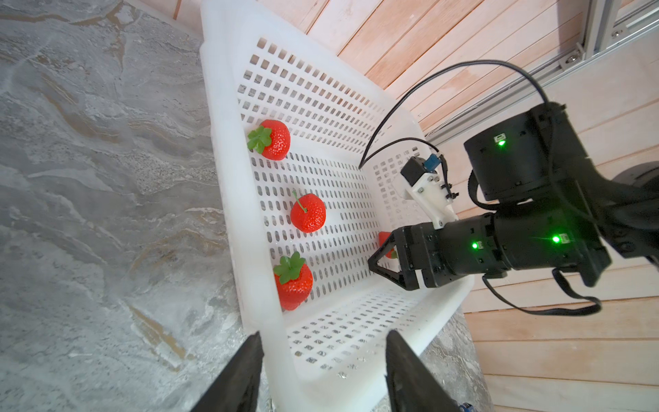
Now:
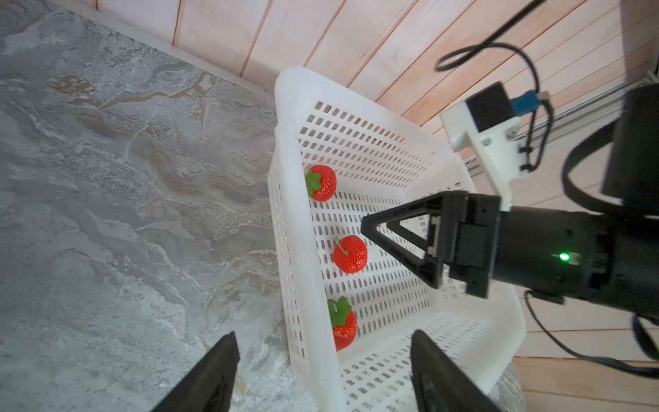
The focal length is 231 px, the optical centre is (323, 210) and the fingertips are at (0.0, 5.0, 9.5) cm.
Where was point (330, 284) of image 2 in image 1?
[287, 246]
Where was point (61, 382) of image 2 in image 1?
out of view
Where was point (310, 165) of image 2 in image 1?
[260, 120]
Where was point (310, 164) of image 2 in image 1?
[260, 119]
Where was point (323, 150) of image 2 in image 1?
[273, 103]
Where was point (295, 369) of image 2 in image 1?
[246, 331]
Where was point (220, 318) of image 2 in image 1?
[151, 279]
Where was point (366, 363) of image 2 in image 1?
[324, 319]
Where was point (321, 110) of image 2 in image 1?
[265, 49]
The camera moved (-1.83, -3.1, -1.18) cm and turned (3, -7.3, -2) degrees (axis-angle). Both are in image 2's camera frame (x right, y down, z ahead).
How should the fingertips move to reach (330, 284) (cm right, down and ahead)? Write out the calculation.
Match in image 1: (287, 246)
Lens distortion: small, but non-square pixels can throw off triangulation
Estimated depth ≈ 25.3 cm
Right of the camera ≈ 0.7 cm
Down from the camera ≈ 7.6 cm
Offset = (right, down, depth) − fingertips = (0.7, 7.6, 25.3) − (0.0, 5.0, 9.5) = (0.7, 2.6, 15.8) cm
Would the fingertips close on that exact spot? no
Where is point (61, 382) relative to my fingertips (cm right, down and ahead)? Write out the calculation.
Match in image 1: out of view, so can't triangulate
Estimated depth ≈ 12.8 cm
Right of the camera ≈ -14.7 cm
Down from the camera ≈ 8.9 cm
Offset = (right, down, depth) − fingertips = (-14.7, 8.9, 12.8) − (0.0, 5.0, 9.5) = (-14.7, 3.9, 3.3) cm
Would the fingertips close on that exact spot? no
